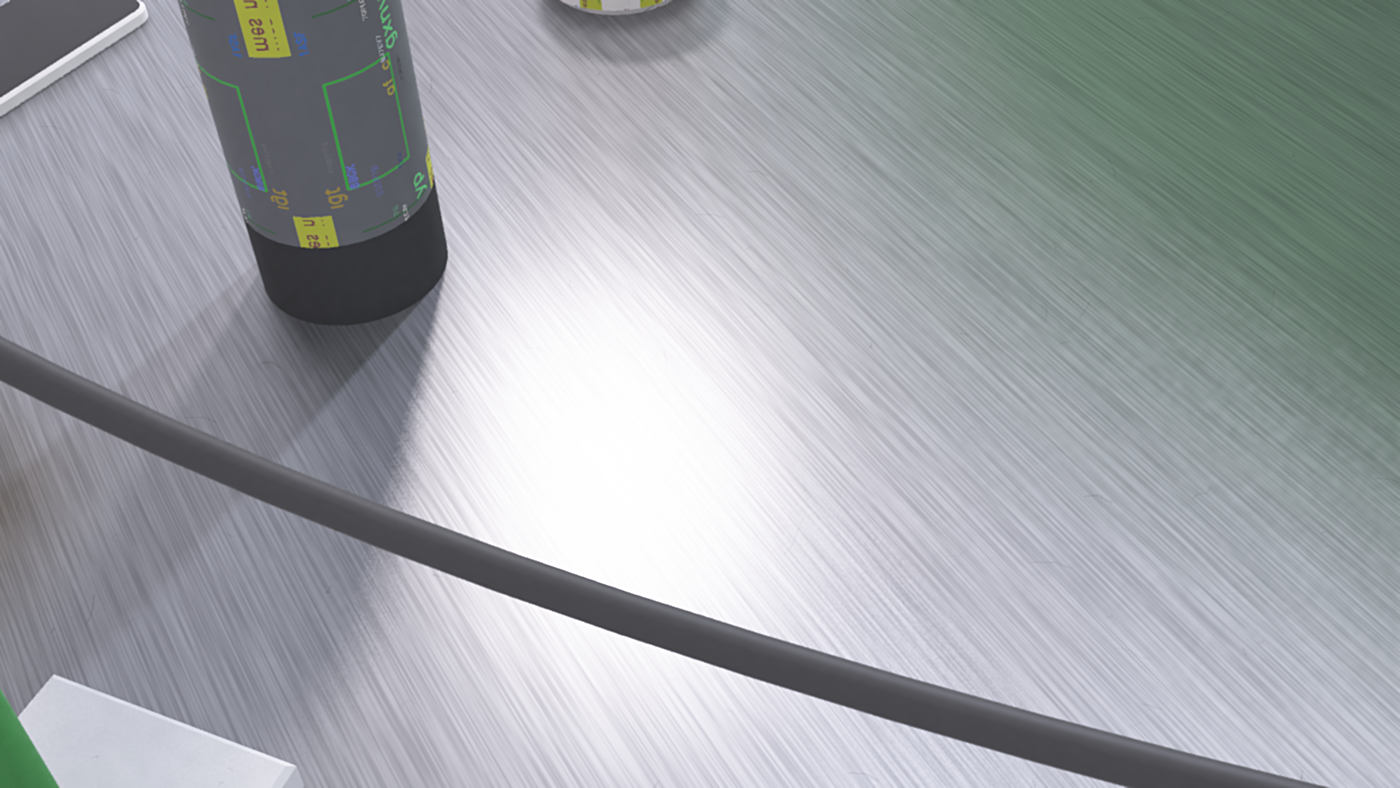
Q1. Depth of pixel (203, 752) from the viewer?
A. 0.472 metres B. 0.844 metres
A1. A

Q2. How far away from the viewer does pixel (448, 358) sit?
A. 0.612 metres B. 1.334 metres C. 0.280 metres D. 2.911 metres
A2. A

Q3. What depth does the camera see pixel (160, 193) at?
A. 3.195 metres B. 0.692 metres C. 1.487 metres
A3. B

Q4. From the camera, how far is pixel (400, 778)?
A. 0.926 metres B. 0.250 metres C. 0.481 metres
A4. C

